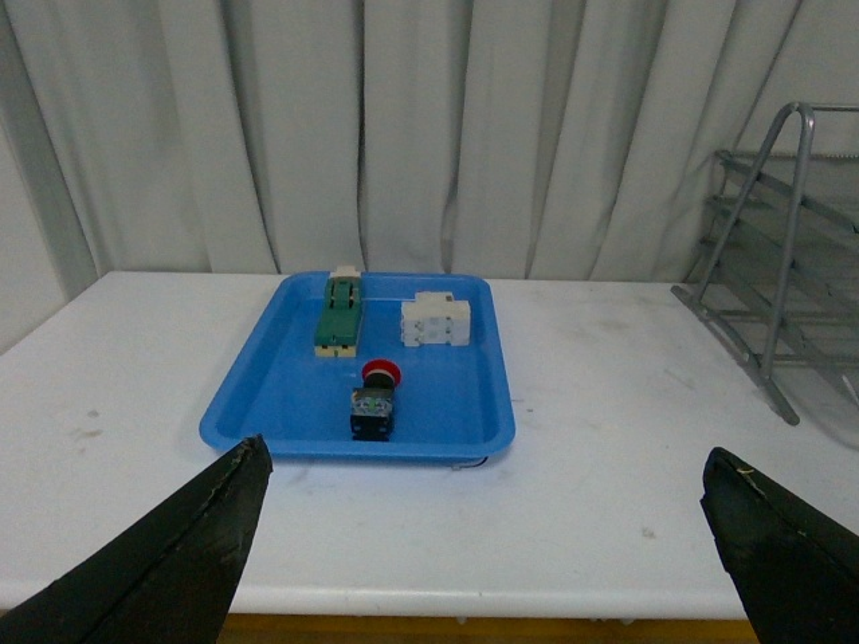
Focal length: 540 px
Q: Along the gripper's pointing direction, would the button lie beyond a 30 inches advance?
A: No.
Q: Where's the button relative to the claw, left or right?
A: Left.
